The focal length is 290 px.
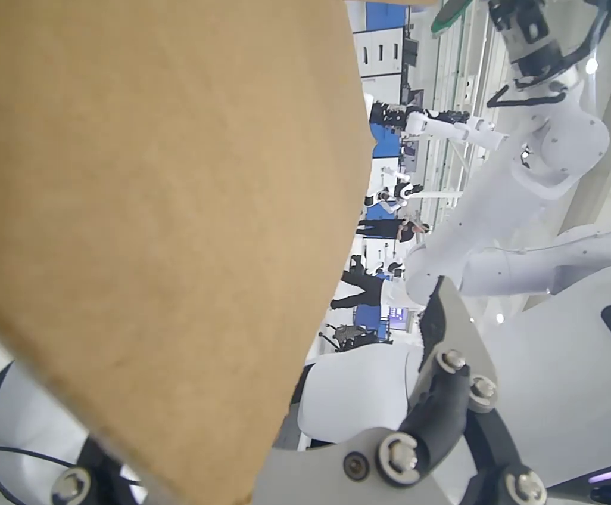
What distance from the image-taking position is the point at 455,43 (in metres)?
5.481

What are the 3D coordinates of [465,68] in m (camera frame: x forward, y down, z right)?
(5.621, -3.642, 3.159)

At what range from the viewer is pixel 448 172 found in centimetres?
621.7

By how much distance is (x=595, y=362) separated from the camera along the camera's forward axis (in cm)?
29.2

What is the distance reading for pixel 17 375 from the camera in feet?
1.277

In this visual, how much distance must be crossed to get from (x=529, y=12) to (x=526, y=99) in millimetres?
100

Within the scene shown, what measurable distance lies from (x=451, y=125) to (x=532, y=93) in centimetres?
173.7

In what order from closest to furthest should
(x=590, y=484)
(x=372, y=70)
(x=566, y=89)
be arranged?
1. (x=590, y=484)
2. (x=566, y=89)
3. (x=372, y=70)

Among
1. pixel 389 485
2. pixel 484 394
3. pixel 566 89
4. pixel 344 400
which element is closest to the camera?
pixel 389 485

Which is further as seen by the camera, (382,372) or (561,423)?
(382,372)

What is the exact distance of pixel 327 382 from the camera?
494mm

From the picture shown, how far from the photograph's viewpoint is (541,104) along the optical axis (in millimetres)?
357

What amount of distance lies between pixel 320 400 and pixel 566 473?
0.330 m

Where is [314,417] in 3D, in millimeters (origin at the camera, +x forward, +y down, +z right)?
(464, 277, 16)

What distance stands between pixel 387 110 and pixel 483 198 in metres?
1.879

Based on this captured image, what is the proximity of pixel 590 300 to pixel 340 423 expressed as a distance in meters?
0.381

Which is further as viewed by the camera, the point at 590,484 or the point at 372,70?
the point at 372,70

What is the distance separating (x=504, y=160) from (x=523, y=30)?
164mm

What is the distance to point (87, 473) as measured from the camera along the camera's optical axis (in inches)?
2.37

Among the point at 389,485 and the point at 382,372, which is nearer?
the point at 389,485

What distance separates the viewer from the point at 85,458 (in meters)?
0.065

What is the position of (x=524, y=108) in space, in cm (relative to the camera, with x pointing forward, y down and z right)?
(38.3, -19.6, 29.8)

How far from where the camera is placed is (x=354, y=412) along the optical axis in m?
0.435
